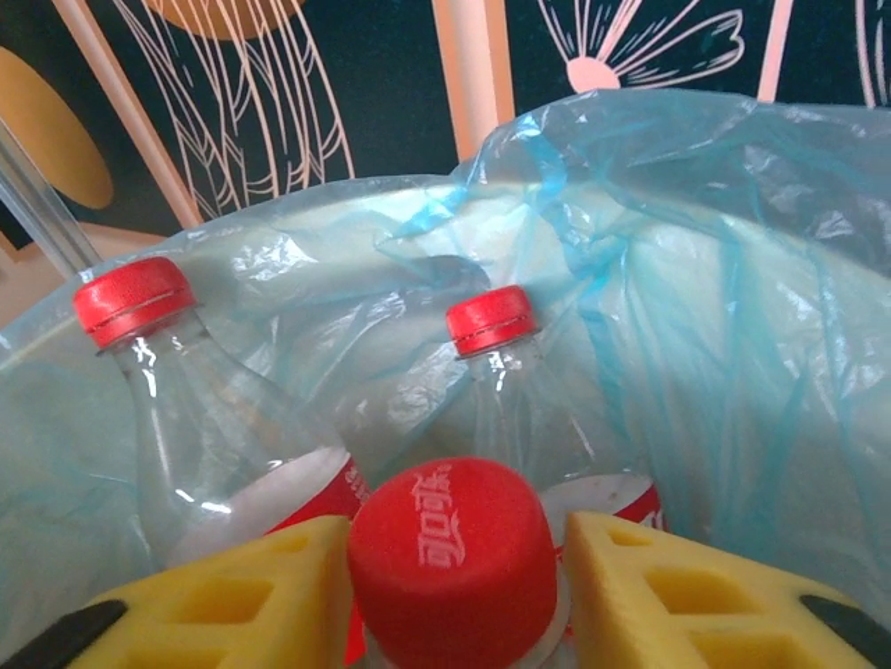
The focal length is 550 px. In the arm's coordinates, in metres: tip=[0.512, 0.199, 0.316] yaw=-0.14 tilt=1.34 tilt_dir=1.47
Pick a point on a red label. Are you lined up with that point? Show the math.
Red label: pixel (341, 498)
Going straight down, the gripper lands at: (457, 543)
Offset right in the image ≈ -0.041 m
Offset up in the image ≈ 0.044 m
Image right, in the arm's axes = (cos(yaw), sin(yaw)) = (cos(-0.14), sin(-0.14)) = (0.990, -0.140)
Image up, in the arm's axes = (-sin(yaw), cos(yaw)) = (0.140, 0.990)
Move = offset right · image right + offset up · image up = -0.041 · (0.990, -0.140) + 0.044 · (0.140, 0.990) = (-0.034, 0.049) m
New position = tip + move = (0.512, 0.199) + (-0.034, 0.049) = (0.478, 0.248) m
Distance to move = √((-0.034)² + 0.049²) = 0.060 m
Lined up (within 0.02 m)? 0.060 ≥ 0.02, so no
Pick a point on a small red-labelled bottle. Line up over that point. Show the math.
Small red-labelled bottle: pixel (460, 588)
Going straight down, the gripper lands at: (457, 543)
Offset right in the image ≈ 0.002 m
Offset up in the image ≈ -0.015 m
Image right, in the arm's axes = (cos(yaw), sin(yaw)) = (cos(-0.14), sin(-0.14)) = (0.990, -0.140)
Image up, in the arm's axes = (-sin(yaw), cos(yaw)) = (0.140, 0.990)
Move = offset right · image right + offset up · image up = 0.002 · (0.990, -0.140) + (-0.015) · (0.140, 0.990) = (0.000, -0.015) m
New position = tip + move = (0.512, 0.199) + (0.000, -0.015) = (0.512, 0.184) m
Distance to move = √(0.000² + (-0.015)²) = 0.015 m
Lined up before moving (within 0.02 m)? 0.015 < 0.02, so yes
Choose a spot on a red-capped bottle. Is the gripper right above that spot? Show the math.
Red-capped bottle: pixel (531, 431)
Going straight down, the gripper lands at: (457, 543)
Offset right in the image ≈ 0.018 m
Offset up in the image ≈ 0.081 m
Image right, in the arm's axes = (cos(yaw), sin(yaw)) = (cos(-0.14), sin(-0.14)) = (0.990, -0.140)
Image up, in the arm's axes = (-sin(yaw), cos(yaw)) = (0.140, 0.990)
Move = offset right · image right + offset up · image up = 0.018 · (0.990, -0.140) + 0.081 · (0.140, 0.990) = (0.029, 0.078) m
New position = tip + move = (0.512, 0.199) + (0.029, 0.078) = (0.541, 0.277) m
Distance to move = √(0.029² + 0.078²) = 0.083 m
Lined up (within 0.02 m)? 0.083 ≥ 0.02, so no
